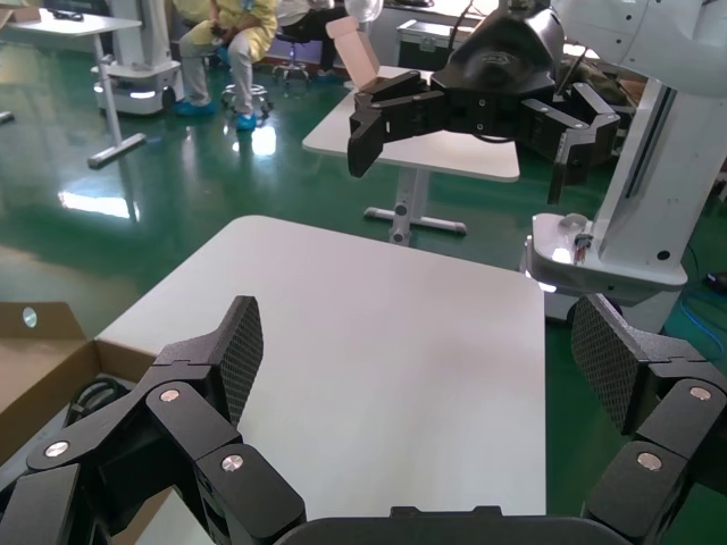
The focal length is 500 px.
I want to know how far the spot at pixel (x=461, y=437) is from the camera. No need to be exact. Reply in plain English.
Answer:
Seen from the camera, the spot at pixel (x=461, y=437) lies at a depth of 57 centimeters.
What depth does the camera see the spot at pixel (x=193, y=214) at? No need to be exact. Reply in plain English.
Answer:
The camera depth at the spot at pixel (x=193, y=214) is 263 centimeters.
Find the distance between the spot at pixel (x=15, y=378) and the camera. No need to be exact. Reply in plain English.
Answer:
The range from the camera to the spot at pixel (x=15, y=378) is 55 centimeters.
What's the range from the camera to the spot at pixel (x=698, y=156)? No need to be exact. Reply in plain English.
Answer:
Seen from the camera, the spot at pixel (x=698, y=156) lies at a depth of 145 centimeters.
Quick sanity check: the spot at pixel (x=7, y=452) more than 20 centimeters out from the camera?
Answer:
yes
